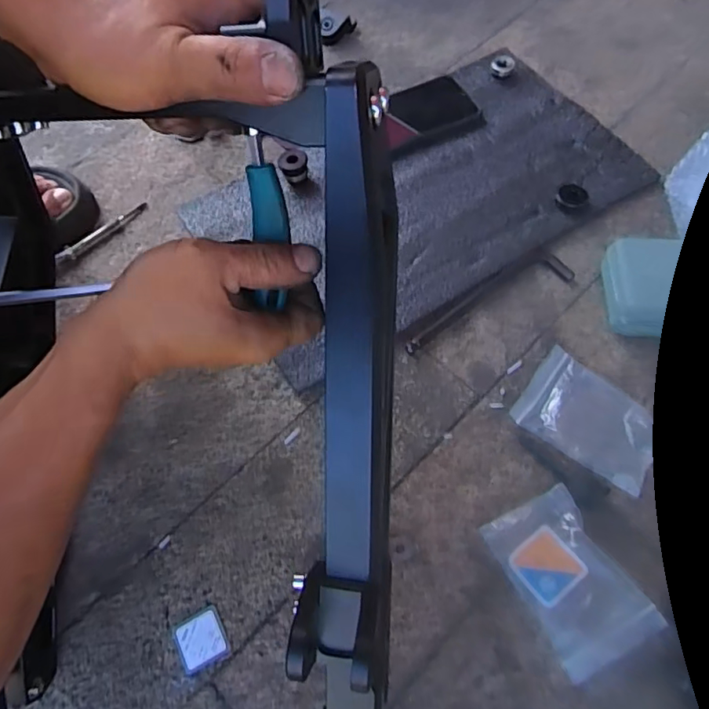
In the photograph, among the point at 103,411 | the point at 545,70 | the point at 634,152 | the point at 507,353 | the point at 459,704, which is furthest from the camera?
the point at 545,70

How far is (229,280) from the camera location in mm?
261

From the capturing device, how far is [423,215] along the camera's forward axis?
0.544 metres

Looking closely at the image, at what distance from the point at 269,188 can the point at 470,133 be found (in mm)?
392

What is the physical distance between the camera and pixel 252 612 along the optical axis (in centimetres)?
39.9

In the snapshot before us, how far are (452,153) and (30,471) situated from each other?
0.496 metres

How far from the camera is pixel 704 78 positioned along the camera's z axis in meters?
0.620

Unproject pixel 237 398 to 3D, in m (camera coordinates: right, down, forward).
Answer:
(-0.103, 0.038, 0.475)

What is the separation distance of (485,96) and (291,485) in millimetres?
475

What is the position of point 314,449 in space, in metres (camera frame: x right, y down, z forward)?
(-0.033, 0.079, 0.455)

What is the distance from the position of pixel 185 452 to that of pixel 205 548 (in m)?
0.081

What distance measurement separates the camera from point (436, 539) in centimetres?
42.3

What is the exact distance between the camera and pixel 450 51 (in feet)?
2.152

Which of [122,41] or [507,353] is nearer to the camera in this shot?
[122,41]

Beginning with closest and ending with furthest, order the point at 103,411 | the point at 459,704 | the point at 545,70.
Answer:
the point at 103,411, the point at 459,704, the point at 545,70

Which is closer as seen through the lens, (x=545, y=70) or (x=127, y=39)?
(x=127, y=39)

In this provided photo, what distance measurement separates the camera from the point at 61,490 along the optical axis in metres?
0.242

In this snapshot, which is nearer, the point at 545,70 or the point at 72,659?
the point at 72,659

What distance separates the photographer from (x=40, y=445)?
24.2 centimetres

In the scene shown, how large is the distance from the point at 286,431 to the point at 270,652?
0.543 ft

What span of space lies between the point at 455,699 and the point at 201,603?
7.65 inches

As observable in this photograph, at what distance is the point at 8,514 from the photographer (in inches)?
9.10

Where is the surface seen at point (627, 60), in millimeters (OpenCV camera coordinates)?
(324, -349, 642)
